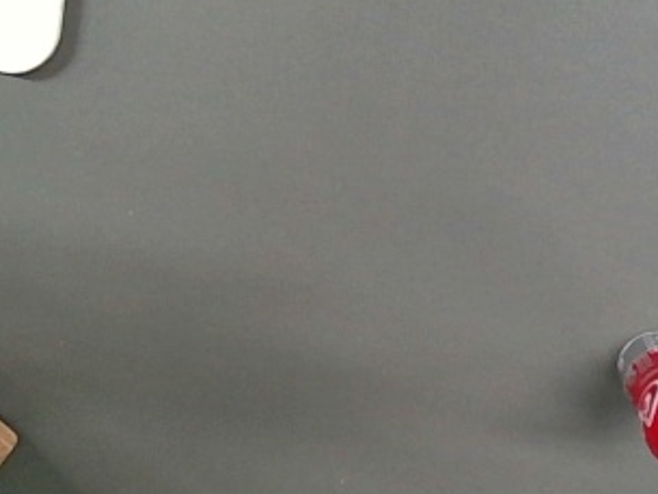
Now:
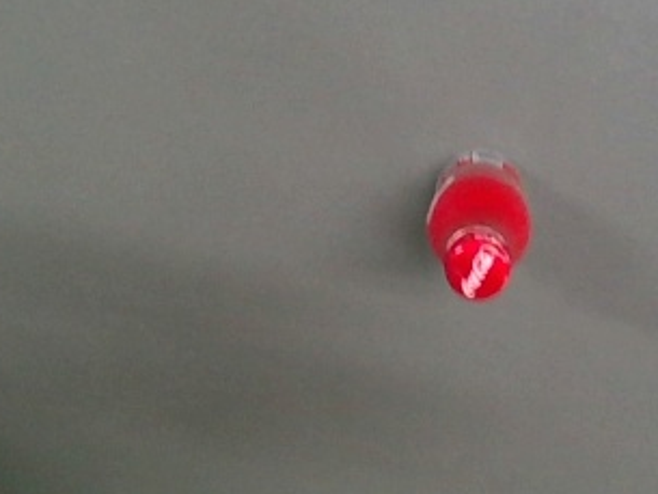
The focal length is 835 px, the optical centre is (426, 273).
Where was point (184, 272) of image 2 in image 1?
[384, 435]
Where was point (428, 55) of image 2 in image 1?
[615, 251]
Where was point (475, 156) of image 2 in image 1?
[653, 338]
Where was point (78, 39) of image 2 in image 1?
[303, 235]
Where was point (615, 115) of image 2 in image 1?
out of view
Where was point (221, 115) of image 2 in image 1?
[427, 300]
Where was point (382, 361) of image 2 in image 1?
out of view
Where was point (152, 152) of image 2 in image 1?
[362, 331]
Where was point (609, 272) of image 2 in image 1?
out of view
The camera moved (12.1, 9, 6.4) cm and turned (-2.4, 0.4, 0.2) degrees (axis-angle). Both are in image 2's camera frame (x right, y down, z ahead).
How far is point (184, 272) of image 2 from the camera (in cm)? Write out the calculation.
In image 1: (384, 435)
Lens distortion: small
Without the rotation = (384, 435) rotated by (2.4, -0.4, -0.2) degrees = (379, 399)
Shift in x = 379 − 184 = 195 px
Pixels from centre = 379 − 426 = -47 px
Depth = (focal length × move right − pixels from centre × move ahead) ÷ shift = (835 × 12.1 − (-47) × 6.4) ÷ 195 = (10103.5 − (-300.8)) ÷ 195 = 10404.3 ÷ 195 = 53.4 cm
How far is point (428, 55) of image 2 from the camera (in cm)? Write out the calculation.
In image 1: (615, 251)
Lens distortion: small
Without the rotation = (615, 251) rotated by (2.4, -0.4, -0.2) degrees = (609, 215)
Shift in x = 609 − 428 = 181 px
Pixels from centre = 609 − 426 = 183 px
Depth = (focal length × move right − pixels from centre × move ahead) ÷ shift = (835 × 12.1 − 183 × 6.4) ÷ 181 = (10103.5 − 1171.2) ÷ 181 = 8932.3 ÷ 181 = 49.3 cm
